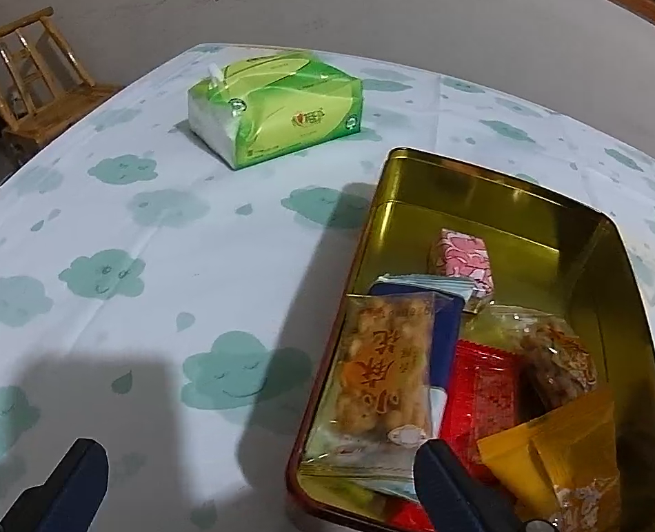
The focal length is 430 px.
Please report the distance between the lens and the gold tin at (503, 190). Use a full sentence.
The camera sees the gold tin at (503, 190) at a depth of 28.1 cm.

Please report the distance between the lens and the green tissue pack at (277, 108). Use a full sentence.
The camera sees the green tissue pack at (277, 108) at a depth of 33.0 cm.

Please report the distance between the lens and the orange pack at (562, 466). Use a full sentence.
The camera sees the orange pack at (562, 466) at a depth of 14.4 cm.

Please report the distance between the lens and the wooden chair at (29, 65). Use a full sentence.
The camera sees the wooden chair at (29, 65) at a depth of 115.5 cm.

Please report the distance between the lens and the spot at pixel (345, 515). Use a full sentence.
The camera sees the spot at pixel (345, 515) at a depth of 12.3 cm.

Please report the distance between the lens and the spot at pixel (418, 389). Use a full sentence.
The camera sees the spot at pixel (418, 389) at a depth of 16.2 cm.

